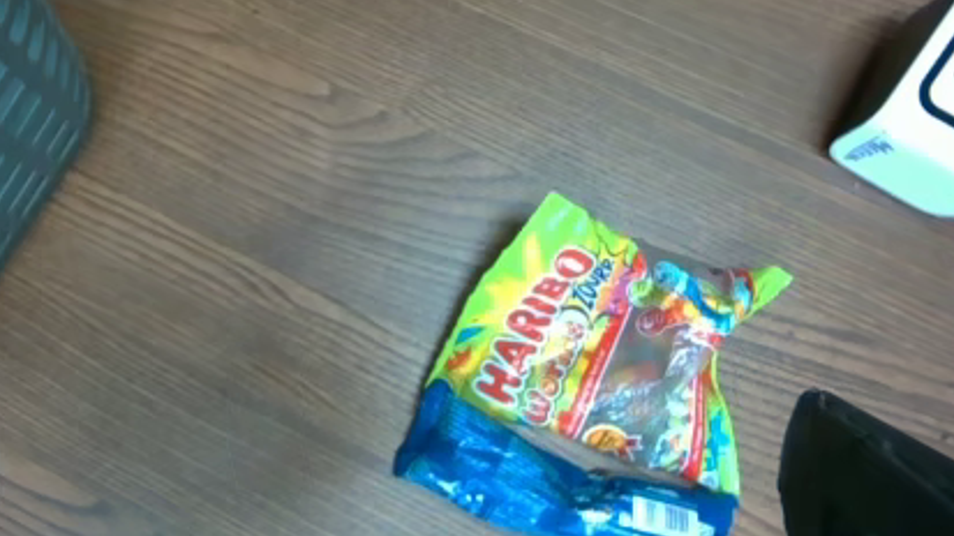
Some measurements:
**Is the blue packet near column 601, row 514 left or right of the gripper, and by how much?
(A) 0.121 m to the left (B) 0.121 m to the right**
B

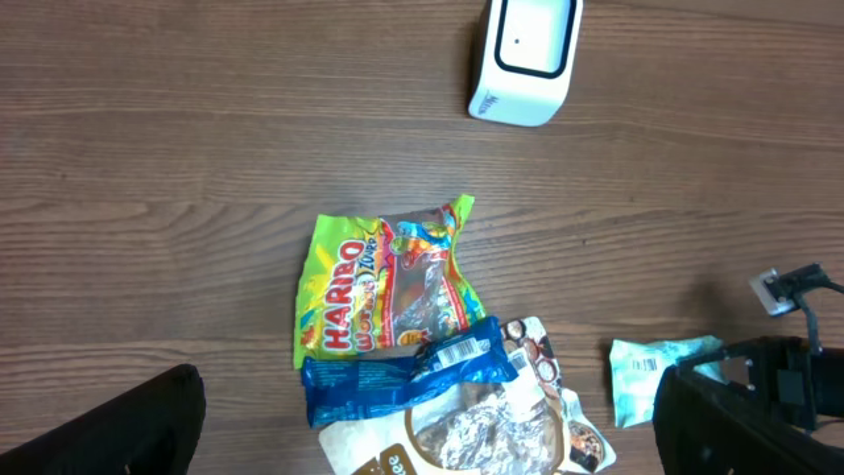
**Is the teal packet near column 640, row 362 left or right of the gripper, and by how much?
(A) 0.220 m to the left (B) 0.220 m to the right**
B

